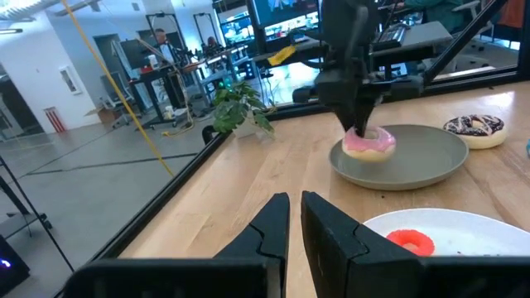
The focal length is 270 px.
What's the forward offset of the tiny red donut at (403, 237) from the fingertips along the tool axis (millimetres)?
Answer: Something like 133 millimetres.
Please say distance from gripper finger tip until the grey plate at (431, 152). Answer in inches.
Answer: Roughly 16.0 inches.
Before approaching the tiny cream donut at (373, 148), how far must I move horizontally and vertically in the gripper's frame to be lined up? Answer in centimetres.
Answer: Go 15.1 centimetres to the right and 8.0 centimetres down.
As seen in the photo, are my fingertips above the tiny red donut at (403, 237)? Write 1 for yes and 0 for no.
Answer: 1.
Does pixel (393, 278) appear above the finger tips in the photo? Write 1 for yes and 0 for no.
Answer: 0.
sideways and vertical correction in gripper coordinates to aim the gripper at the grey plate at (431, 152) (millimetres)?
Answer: Aligning the claw with the grey plate at (431, 152) in the gripper's frame takes 252 millimetres to the right and 92 millimetres down.
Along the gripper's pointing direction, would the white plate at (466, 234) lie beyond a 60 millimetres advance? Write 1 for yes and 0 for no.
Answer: 1
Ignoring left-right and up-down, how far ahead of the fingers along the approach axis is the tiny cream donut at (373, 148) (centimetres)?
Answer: 29.2 centimetres ahead.
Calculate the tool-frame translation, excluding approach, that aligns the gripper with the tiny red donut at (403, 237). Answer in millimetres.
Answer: The alignment correction needed for the tiny red donut at (403, 237) in the end effector's frame is 131 millimetres to the right and 122 millimetres down.
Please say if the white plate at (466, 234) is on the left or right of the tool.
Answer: That's right.
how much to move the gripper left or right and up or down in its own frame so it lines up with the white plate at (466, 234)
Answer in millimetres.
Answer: The alignment correction needed for the white plate at (466, 234) in the tool frame is 194 millimetres to the right and 117 millimetres down.
